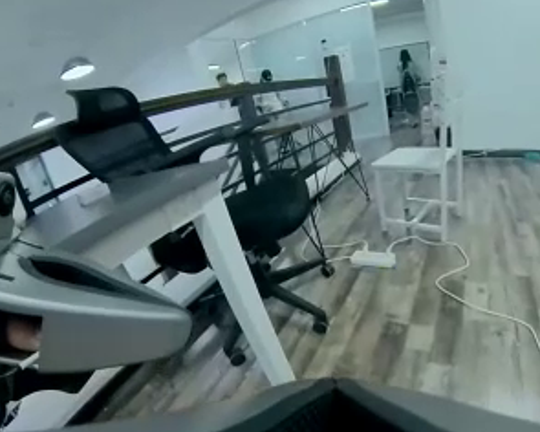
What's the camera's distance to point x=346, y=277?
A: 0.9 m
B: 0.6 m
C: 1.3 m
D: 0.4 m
C: 1.3 m
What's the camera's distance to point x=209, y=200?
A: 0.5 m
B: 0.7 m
A: 0.5 m
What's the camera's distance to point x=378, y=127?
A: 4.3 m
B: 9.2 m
A: 4.3 m
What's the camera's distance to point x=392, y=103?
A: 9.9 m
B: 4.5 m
B: 4.5 m
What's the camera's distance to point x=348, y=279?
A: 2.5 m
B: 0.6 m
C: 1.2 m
C: 1.2 m
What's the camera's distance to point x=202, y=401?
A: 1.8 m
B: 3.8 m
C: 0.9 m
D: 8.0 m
C: 0.9 m
